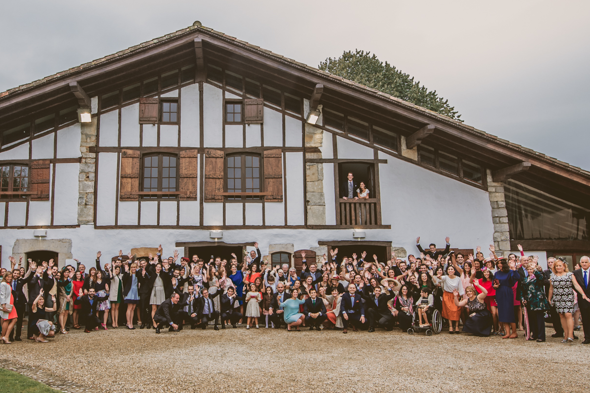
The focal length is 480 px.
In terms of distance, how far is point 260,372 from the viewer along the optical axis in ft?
20.6

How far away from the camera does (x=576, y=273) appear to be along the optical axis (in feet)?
28.7

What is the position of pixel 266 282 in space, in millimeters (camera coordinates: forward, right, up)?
(11494, -713, -2068)

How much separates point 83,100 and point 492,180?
12.0m

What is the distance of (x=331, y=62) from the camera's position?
29953mm

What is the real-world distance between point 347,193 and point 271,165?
2.40m

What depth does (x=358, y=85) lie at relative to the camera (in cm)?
1334

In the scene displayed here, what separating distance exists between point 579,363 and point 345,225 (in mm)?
7608

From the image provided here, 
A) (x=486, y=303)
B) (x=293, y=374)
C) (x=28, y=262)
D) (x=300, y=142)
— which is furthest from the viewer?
(x=300, y=142)

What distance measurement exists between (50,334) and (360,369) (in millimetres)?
5976

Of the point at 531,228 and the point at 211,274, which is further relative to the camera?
the point at 531,228

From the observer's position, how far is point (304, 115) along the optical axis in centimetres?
1439

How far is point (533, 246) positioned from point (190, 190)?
10.0 metres

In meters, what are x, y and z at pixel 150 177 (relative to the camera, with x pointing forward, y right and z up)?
(13.77, -4.28, 0.57)

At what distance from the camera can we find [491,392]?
5464 millimetres

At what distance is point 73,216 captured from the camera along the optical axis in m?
13.0

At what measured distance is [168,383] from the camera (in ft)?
18.8

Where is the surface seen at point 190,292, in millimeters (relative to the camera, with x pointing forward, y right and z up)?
(10480, -2348, -2135)

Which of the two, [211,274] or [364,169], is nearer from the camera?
[211,274]

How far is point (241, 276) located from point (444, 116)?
6.81m

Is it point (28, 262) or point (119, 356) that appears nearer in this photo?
point (119, 356)

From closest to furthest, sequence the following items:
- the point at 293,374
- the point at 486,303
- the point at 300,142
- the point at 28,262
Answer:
the point at 293,374 → the point at 486,303 → the point at 28,262 → the point at 300,142

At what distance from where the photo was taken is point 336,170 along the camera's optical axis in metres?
14.2
